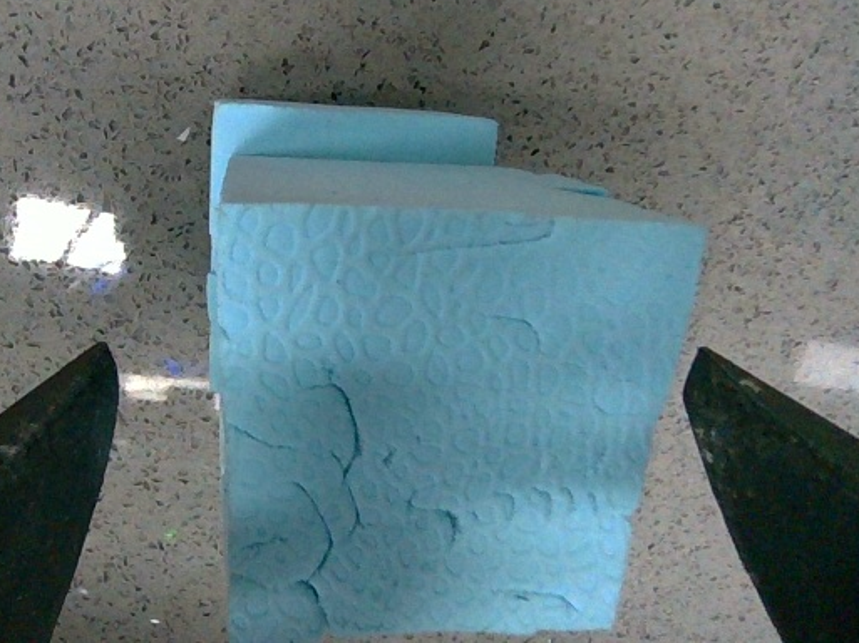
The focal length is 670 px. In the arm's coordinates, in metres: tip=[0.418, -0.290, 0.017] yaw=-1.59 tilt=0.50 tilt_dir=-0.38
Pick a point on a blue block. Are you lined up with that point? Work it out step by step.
Blue block: at (446, 342)
Going straight down, the gripper lands at: (403, 372)
Error right in the image ≈ -0.001 m
Error up in the image ≈ 0.008 m
Image right, in the arm's axes = (cos(yaw), sin(yaw)) = (cos(-1.59), sin(-1.59)) = (-0.019, -1.000)
Image up, in the arm's axes = (-sin(yaw), cos(yaw)) = (1.000, -0.019)
Move = error right · image right + error up · image up = -0.001 · (-0.019, -1.000) + 0.008 · (1.000, -0.019) = (0.008, 0.001) m
New position = tip + move = (0.418, -0.290) + (0.008, 0.001) = (0.426, -0.289) m
Distance to move = √(0.008² + 0.001²) = 0.008 m
Lined up (within 0.02 m)? 0.008 < 0.02, so yes
